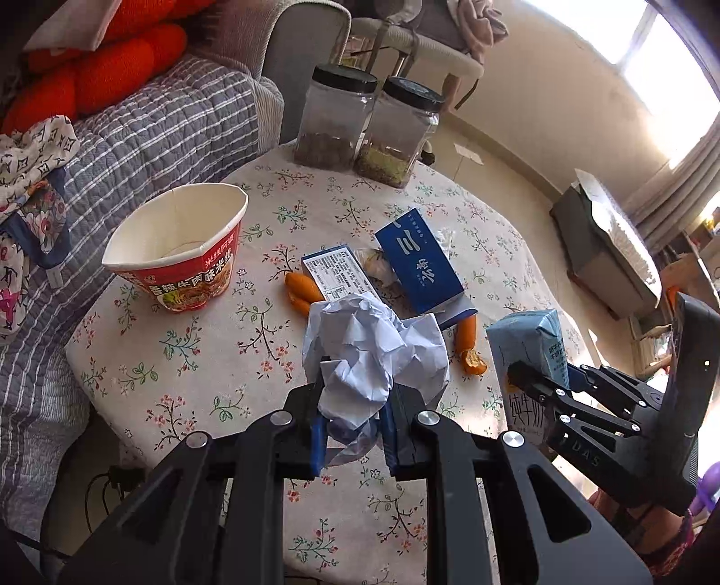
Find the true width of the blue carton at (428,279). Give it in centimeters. 5.5 centimeters
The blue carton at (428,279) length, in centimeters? 12.7 centimeters
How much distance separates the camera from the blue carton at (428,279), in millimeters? 279 millimeters
